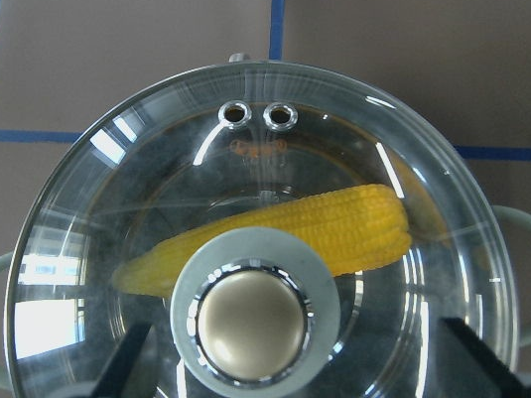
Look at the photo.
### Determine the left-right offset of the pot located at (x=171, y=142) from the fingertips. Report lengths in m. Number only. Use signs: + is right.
-0.062

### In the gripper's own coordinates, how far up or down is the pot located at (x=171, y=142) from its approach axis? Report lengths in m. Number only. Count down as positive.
-0.059

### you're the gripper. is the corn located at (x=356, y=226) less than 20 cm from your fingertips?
Yes

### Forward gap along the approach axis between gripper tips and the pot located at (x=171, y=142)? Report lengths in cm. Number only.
10.8

